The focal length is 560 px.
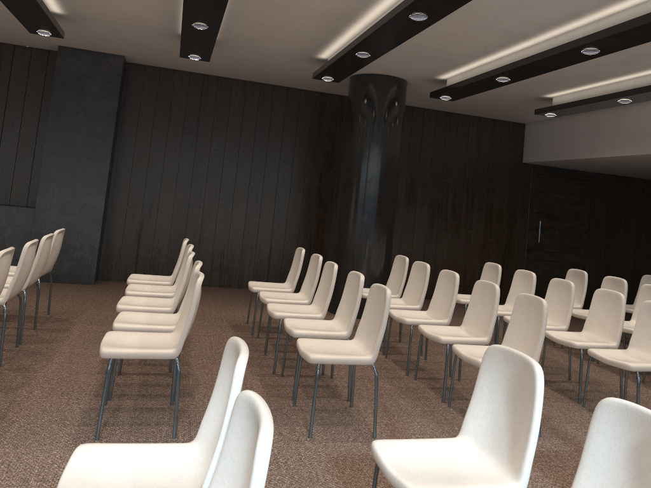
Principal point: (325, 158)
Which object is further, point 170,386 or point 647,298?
point 647,298

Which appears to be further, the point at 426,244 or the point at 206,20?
the point at 426,244

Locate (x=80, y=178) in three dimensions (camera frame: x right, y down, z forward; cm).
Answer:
(-330, 28, 750)

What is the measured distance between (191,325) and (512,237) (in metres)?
7.52

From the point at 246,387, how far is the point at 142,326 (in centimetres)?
94

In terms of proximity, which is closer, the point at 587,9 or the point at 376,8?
the point at 587,9

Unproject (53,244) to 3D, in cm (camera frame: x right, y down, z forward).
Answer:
(-259, 83, 530)

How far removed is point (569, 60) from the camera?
5.05 m

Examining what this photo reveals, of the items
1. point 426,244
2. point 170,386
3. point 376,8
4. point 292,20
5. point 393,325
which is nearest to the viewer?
point 170,386

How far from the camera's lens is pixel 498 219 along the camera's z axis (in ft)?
31.5

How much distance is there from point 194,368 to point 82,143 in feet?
14.0

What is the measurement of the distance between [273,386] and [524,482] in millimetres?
2525

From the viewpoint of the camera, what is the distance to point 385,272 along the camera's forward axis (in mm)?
7222

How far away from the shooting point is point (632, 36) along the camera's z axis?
428 cm

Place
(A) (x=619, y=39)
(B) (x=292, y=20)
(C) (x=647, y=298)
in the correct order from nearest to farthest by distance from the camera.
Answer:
(A) (x=619, y=39)
(B) (x=292, y=20)
(C) (x=647, y=298)

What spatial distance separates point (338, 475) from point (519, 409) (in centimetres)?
122

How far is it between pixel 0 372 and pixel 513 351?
3.54m

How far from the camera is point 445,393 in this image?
167 inches

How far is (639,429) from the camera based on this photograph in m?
1.69

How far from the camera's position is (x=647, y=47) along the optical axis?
5186 mm

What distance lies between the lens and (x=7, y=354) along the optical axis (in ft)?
14.1

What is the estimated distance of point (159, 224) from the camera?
8.12 metres

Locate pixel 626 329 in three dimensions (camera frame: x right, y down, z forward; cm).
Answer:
(303, 173, 561)
